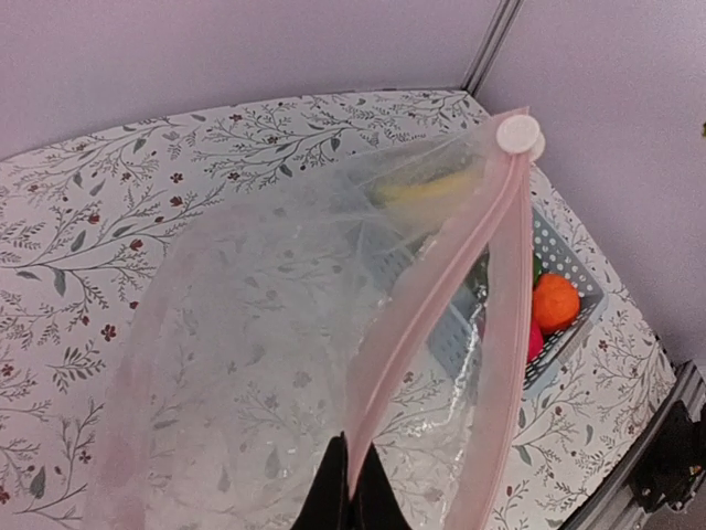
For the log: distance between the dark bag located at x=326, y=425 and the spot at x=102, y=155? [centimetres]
dark bag not found
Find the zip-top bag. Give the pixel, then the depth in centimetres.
x=254, y=342, 30.3 cm
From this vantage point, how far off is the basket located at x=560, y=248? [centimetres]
41.3 cm
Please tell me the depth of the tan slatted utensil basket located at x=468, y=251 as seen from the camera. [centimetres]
no tan slatted utensil basket visible
